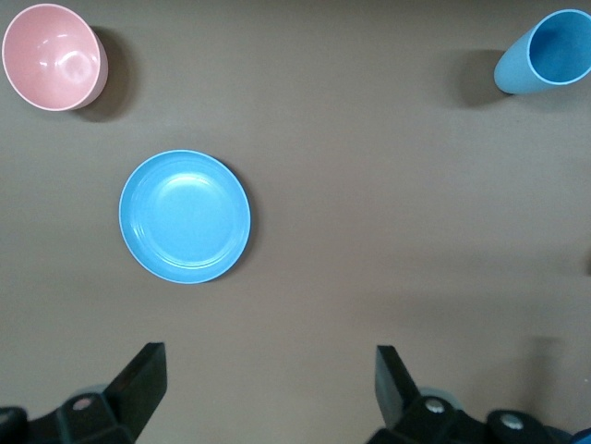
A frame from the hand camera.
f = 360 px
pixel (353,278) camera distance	54.4 cm
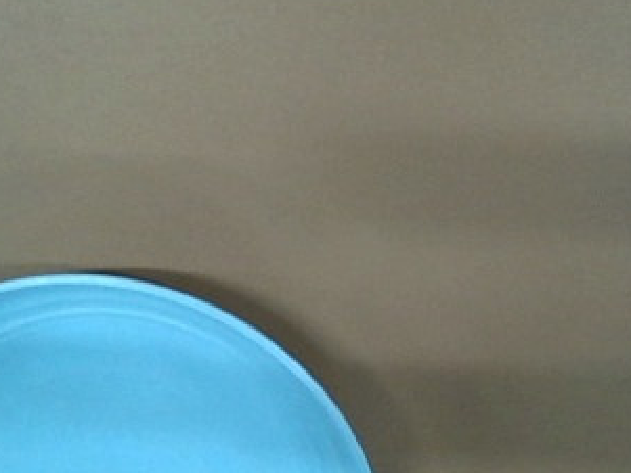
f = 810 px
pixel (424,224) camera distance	27.3 cm
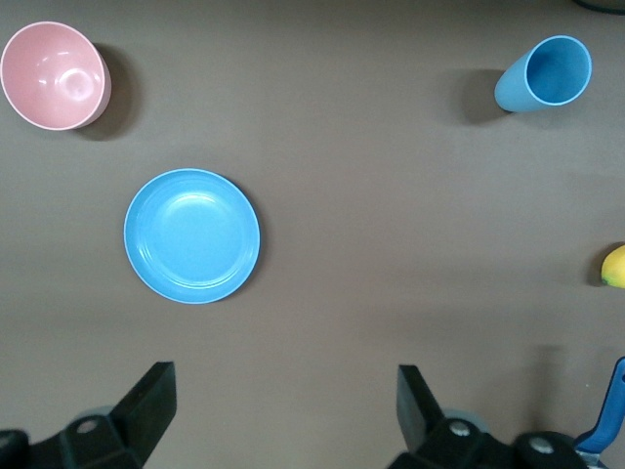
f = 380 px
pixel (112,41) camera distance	53.3 cm
